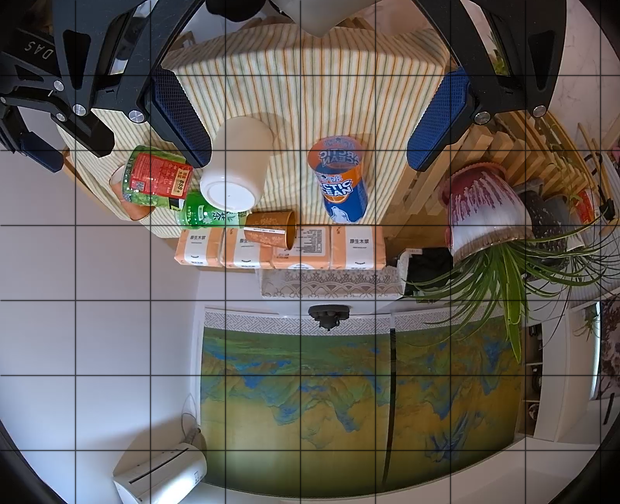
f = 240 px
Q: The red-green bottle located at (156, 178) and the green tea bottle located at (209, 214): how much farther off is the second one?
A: 109mm
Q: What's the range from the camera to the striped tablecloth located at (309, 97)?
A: 230mm
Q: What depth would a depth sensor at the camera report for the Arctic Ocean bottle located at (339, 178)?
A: 261mm
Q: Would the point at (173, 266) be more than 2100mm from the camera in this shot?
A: no
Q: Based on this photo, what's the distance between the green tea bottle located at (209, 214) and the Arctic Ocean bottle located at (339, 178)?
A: 224mm
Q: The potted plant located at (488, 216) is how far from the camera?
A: 265mm
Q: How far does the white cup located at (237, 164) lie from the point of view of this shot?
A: 225mm
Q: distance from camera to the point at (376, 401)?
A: 1450mm
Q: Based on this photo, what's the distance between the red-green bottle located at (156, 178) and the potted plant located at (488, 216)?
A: 452mm
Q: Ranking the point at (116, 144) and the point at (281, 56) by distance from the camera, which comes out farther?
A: the point at (116, 144)
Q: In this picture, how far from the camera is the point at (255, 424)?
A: 1383mm
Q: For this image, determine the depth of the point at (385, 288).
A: 1131mm
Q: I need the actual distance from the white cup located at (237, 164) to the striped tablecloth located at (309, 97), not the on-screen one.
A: 109mm
